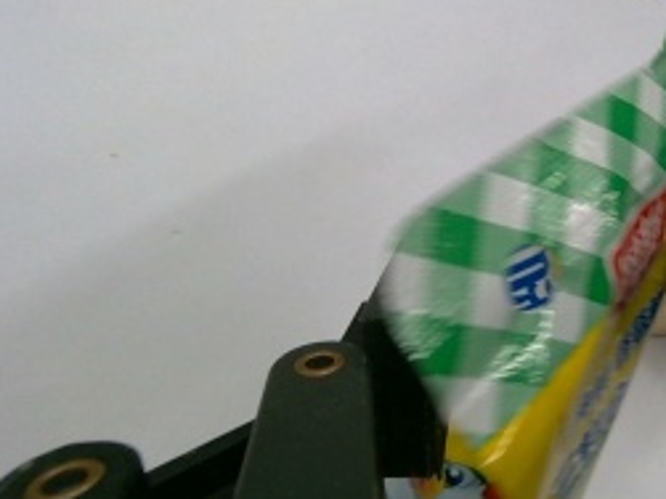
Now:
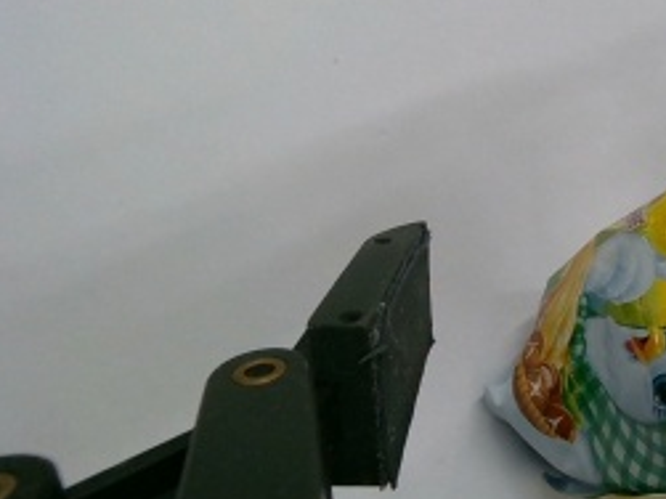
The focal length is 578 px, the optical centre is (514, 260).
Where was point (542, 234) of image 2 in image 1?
hidden
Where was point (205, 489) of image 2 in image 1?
on the gripper
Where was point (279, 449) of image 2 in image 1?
on the gripper
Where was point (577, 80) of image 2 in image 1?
[408, 134]
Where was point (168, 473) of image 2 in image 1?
on the gripper
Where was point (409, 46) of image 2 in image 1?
[208, 123]
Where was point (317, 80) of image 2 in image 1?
[89, 181]
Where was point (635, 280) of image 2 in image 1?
hidden
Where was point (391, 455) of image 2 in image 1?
on the gripper
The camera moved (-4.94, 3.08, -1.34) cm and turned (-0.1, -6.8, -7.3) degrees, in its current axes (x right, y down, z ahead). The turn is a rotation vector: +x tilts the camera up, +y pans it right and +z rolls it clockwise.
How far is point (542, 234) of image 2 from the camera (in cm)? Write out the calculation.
Same point in image 1: hidden, so can't triangulate
Depth ≈ 28.0 cm
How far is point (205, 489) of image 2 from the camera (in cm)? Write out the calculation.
Same point in image 1: it moves with the camera, so can't triangulate
Depth ≈ 5.3 cm
